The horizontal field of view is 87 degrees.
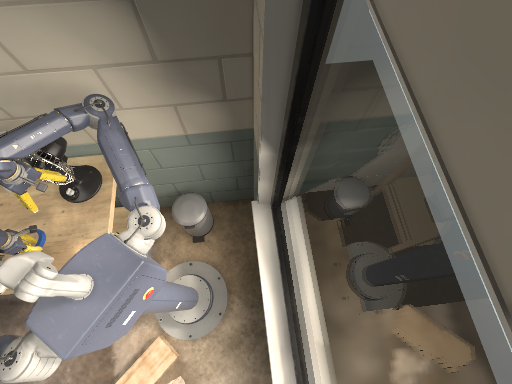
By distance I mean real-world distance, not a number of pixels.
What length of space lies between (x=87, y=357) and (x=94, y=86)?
1.844m

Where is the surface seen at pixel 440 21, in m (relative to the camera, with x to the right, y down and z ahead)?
(0.080, -0.074, 0.116)

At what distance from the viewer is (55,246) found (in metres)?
1.253

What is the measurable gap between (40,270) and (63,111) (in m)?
0.539

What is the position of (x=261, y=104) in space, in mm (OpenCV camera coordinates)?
(18, -292, 891)

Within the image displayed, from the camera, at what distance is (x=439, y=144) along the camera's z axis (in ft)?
0.407

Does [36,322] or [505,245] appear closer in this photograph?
[505,245]

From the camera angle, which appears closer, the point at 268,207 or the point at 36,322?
the point at 36,322

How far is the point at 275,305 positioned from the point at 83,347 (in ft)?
3.386

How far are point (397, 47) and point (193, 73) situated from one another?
1.006 metres

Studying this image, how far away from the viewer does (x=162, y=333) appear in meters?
1.914

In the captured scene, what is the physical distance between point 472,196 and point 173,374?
2.211m

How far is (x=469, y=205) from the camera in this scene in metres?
0.111

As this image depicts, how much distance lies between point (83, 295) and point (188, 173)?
1.116 m

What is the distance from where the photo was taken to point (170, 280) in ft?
6.593

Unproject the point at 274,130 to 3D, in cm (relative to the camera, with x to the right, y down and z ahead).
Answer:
(7.2, -23.8, 103.5)

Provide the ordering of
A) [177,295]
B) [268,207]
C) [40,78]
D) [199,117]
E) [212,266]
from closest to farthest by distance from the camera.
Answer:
[40,78]
[199,117]
[177,295]
[268,207]
[212,266]

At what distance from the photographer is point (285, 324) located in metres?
1.510

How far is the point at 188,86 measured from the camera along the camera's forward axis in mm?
1081

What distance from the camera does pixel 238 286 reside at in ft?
6.692

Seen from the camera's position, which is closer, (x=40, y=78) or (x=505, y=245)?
(x=505, y=245)

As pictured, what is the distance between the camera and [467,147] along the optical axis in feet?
0.358

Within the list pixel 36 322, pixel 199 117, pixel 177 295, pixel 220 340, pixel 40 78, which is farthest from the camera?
pixel 220 340
